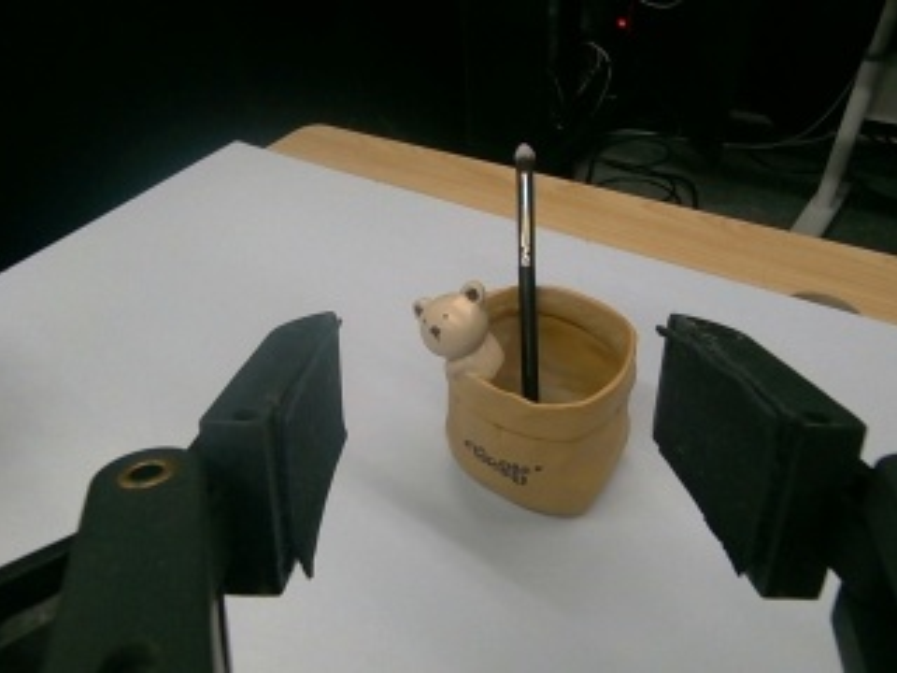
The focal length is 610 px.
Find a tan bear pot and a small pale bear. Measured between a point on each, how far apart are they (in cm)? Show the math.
Tan bear pot: pixel (542, 447), depth ≈ 23.9 cm
Small pale bear: pixel (449, 315), depth ≈ 23.1 cm
Offset in the image plane ≈ 6.3 cm
Depth offset = 23.9 - 23.1 = 0.8 cm
Straight-line distance = sqrt(offset in the image plane^2 + depth offset^2) = sqrt(6.3^2 + 0.8^2) = 6.4 cm
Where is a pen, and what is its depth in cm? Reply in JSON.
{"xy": [528, 377], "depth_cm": 27.0}
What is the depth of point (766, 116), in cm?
183.4
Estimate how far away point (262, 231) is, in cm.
49.2
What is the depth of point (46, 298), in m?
0.46
